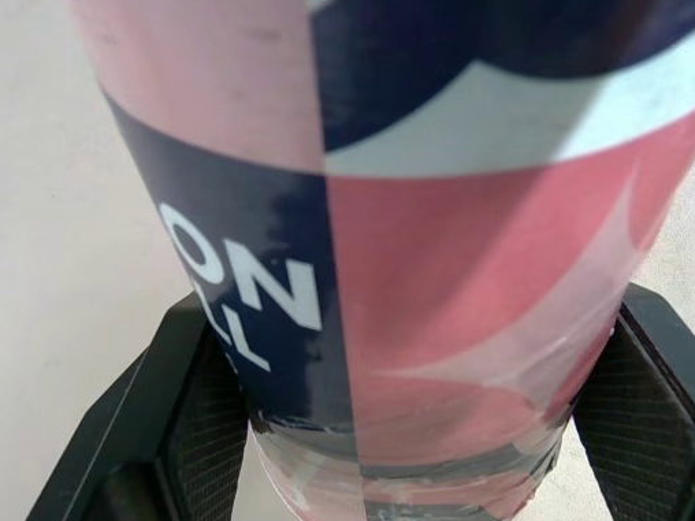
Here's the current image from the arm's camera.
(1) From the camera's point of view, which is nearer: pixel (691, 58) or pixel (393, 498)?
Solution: pixel (691, 58)
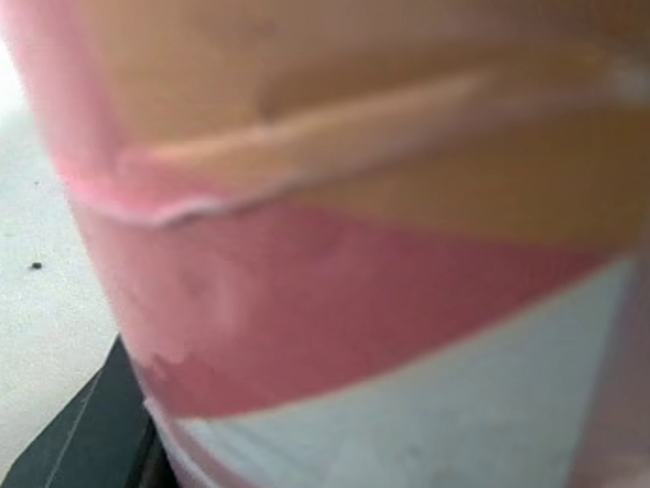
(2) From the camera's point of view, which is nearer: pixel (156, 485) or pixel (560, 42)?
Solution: pixel (560, 42)
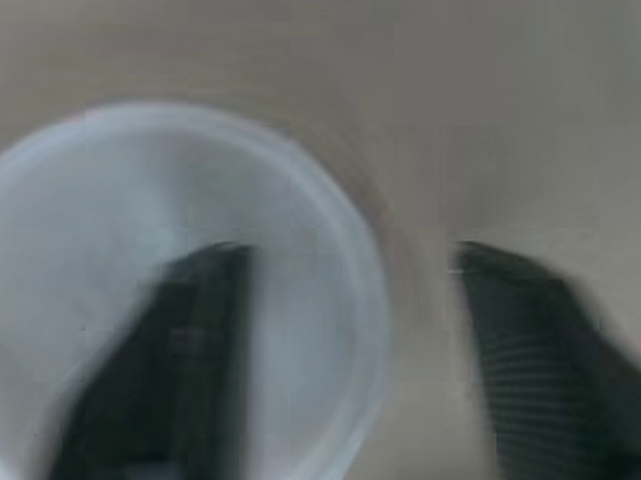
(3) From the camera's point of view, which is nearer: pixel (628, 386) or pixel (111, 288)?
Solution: pixel (628, 386)
